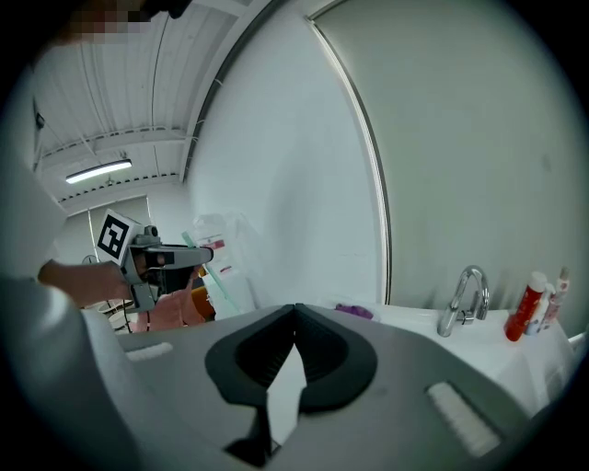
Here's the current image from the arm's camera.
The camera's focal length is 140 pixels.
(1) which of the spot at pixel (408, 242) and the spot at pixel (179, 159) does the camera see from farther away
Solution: spot at pixel (179, 159)
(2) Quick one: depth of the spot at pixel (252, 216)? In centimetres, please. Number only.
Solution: 93.3
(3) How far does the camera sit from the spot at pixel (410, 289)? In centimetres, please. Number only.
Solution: 48.5
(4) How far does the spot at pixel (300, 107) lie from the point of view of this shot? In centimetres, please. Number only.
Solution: 48.3
